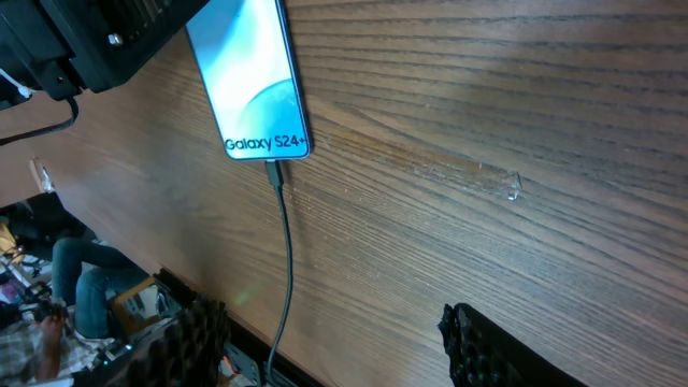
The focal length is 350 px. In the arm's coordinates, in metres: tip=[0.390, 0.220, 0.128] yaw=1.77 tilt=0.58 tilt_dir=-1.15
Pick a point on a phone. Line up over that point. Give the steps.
Phone: pixel (238, 31)
Spot straight below the gripper: (475, 148)
Gap right in the picture ≈ -0.164 m
Gap up in the picture ≈ 0.050 m
Picture right, in the arm's axes = (cos(yaw), sin(yaw)) = (cos(1.77), sin(1.77)) = (-0.198, 0.980)
Picture up, in the arm's axes = (-sin(yaw), cos(yaw)) = (-0.980, -0.198)
Move = gap right × picture right + gap up × picture up = -0.164 × (-0.198, 0.980) + 0.050 × (-0.980, -0.198) = (-0.017, -0.171) m
Goal = tip + move = (0.390, 0.220) + (-0.017, -0.171) = (0.373, 0.049) m
Length of the move = √((-0.017)² + (-0.171)²) = 0.172 m
Already lined up (within 0.02 m)? 0.172 ≥ 0.02, so no
